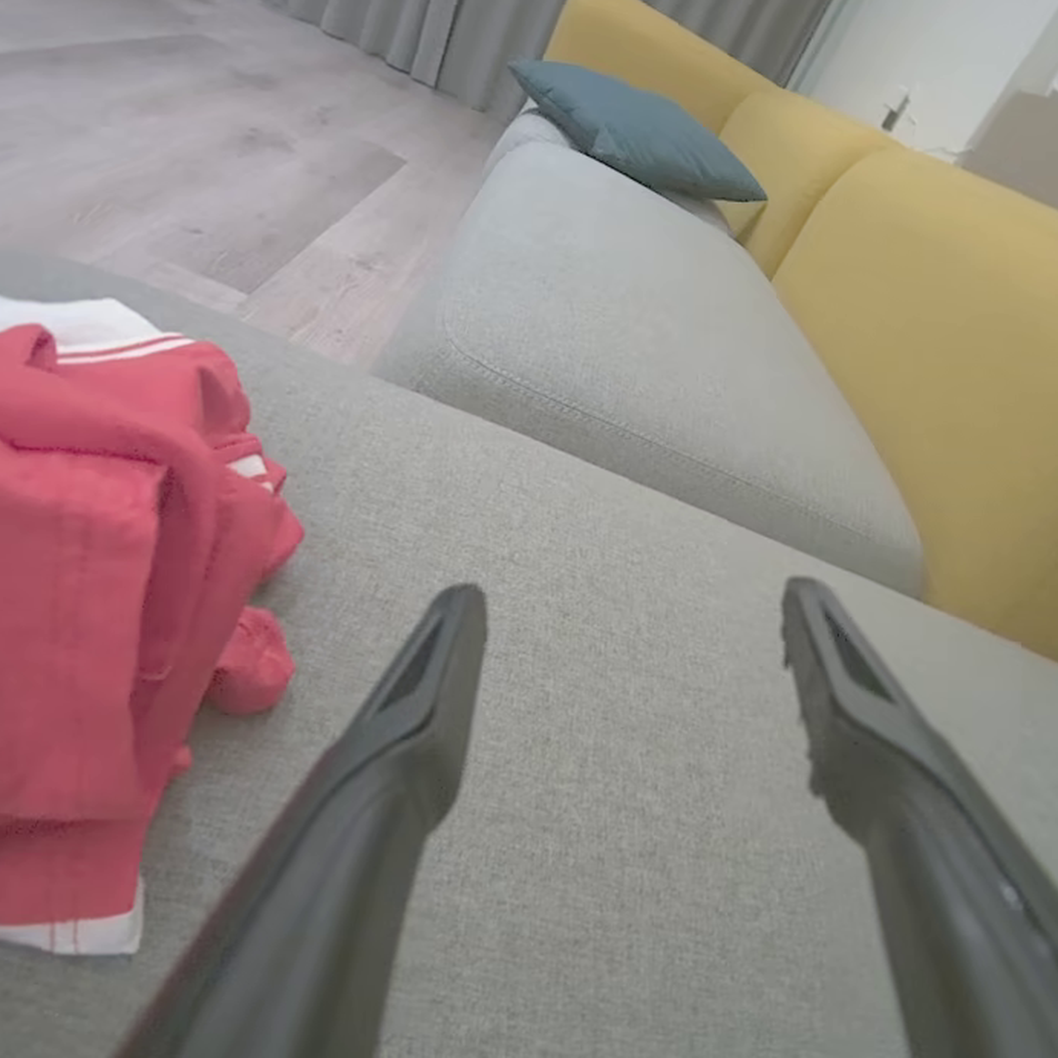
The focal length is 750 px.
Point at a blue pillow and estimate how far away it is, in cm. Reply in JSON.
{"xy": [639, 132], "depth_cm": 155.4}
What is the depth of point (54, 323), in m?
0.26
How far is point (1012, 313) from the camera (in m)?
0.86
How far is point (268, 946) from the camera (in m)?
0.06
